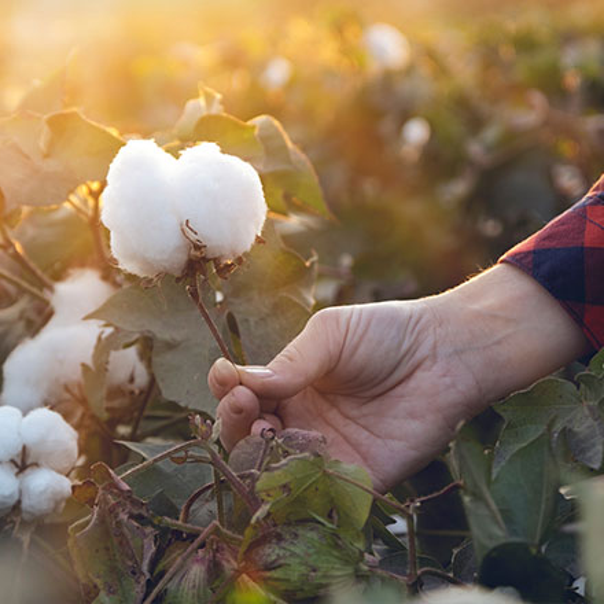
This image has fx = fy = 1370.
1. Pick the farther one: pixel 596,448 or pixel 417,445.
Pixel 417,445
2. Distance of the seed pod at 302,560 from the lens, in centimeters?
54.1 centimetres
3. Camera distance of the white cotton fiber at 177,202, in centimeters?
60.9 centimetres
